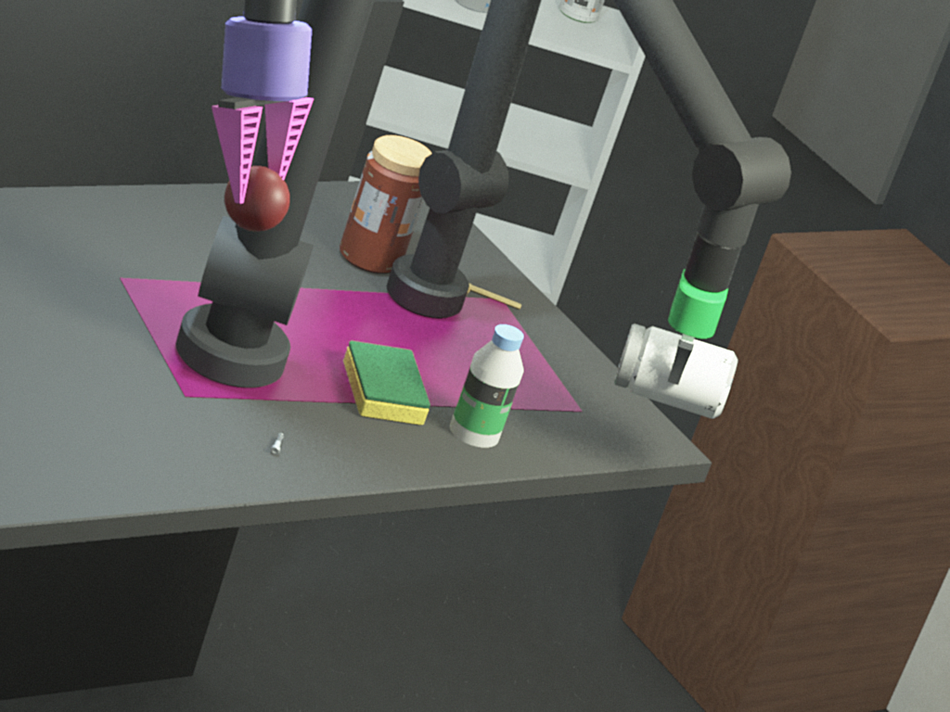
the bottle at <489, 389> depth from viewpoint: 3.20 meters.
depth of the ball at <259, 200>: 2.68 meters.
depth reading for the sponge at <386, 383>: 3.23 meters.
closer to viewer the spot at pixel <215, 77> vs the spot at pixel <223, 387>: The spot at pixel <223, 387>.
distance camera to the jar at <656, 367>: 3.18 meters.
